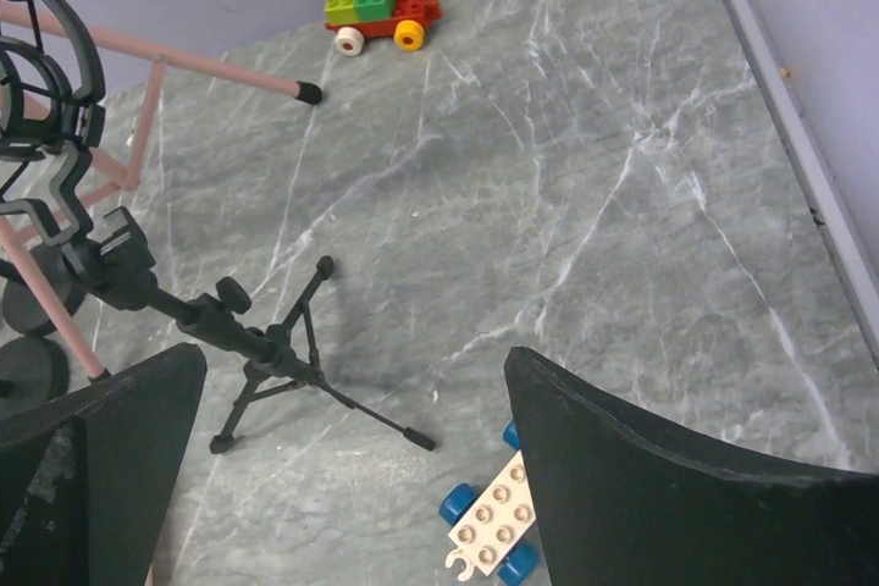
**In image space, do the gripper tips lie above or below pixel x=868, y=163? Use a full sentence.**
The gripper tips appear below pixel x=868, y=163 in the image.

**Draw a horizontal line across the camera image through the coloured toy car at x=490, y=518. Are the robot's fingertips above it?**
Yes.

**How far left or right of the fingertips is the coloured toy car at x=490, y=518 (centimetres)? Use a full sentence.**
The lateral offset of the coloured toy car at x=490, y=518 from the gripper fingertips is 7.6 cm to the right.

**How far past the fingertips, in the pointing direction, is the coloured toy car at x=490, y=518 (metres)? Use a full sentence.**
To be level with the coloured toy car at x=490, y=518, the gripper must still advance 0.018 m.

